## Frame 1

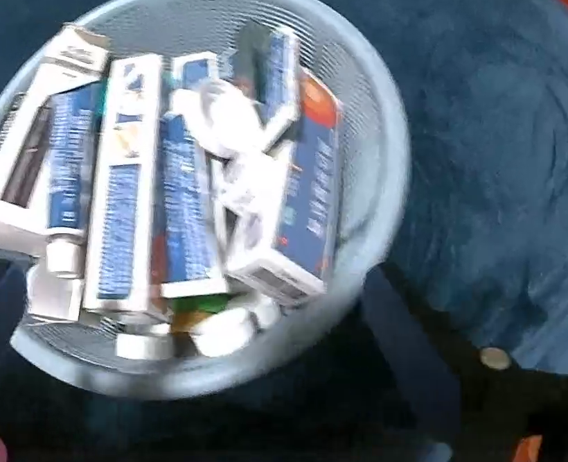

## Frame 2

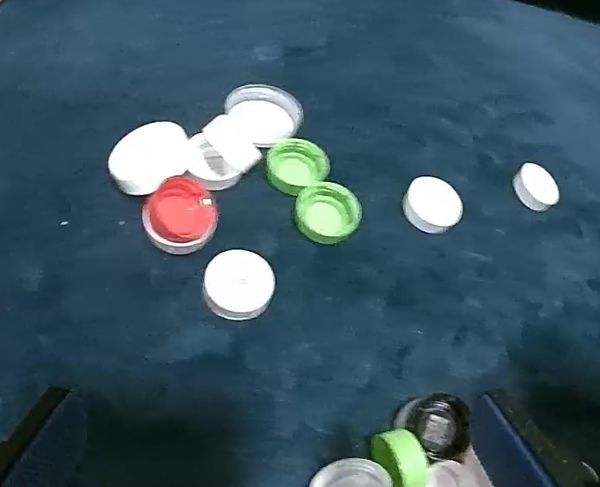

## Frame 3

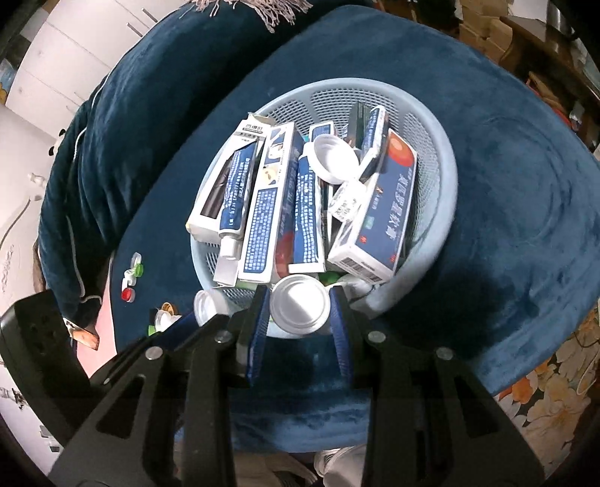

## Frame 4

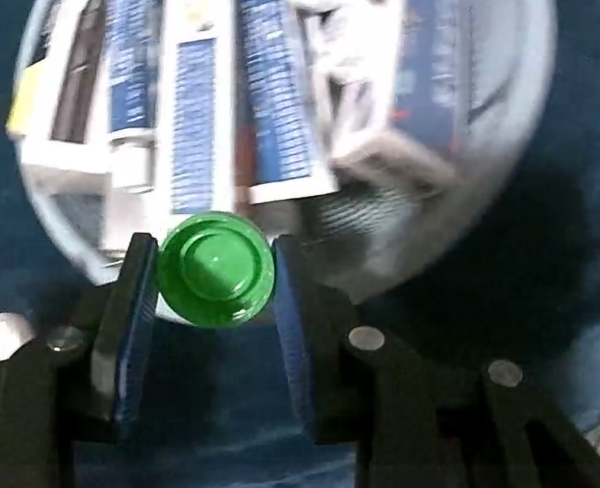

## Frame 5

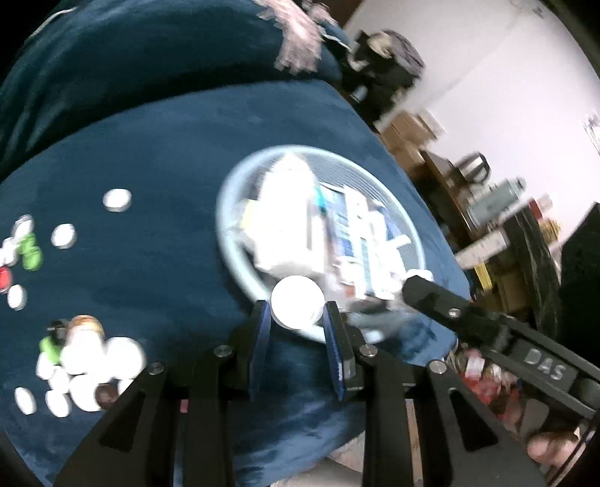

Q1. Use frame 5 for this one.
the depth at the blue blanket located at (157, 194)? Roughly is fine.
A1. Around 27 centimetres.

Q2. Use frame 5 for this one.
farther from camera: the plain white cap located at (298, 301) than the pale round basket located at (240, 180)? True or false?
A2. False

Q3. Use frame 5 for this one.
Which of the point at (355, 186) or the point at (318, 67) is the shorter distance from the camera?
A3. That's the point at (355, 186).

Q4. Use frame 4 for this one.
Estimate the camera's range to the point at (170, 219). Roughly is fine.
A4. About 13 centimetres from the camera.

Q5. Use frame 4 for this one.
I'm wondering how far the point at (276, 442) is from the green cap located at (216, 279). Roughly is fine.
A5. They're about 13 centimetres apart.

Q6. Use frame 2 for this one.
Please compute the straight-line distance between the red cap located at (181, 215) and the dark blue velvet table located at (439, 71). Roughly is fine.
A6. I get 24 centimetres.

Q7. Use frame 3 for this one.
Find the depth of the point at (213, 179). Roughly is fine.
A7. Depth: 19 centimetres.

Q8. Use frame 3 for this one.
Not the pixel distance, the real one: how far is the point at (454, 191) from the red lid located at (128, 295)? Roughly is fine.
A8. roughly 55 centimetres

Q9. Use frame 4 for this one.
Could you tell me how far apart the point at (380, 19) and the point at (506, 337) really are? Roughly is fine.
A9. ~14 centimetres

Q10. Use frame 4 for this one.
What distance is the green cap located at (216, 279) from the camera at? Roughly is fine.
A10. Looks like 12 centimetres.

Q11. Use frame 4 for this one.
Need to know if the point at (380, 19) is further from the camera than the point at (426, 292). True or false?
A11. False

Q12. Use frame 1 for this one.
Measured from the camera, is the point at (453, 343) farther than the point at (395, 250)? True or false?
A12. False

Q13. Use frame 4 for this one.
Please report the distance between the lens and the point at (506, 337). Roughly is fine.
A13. 19 centimetres or so.

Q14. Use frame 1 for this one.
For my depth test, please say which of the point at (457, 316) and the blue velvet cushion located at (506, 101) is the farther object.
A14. The blue velvet cushion located at (506, 101), by depth.

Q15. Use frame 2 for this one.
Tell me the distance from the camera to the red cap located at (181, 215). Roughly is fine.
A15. About 21 centimetres from the camera.

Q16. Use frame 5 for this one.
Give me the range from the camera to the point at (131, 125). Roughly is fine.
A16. 30 centimetres.

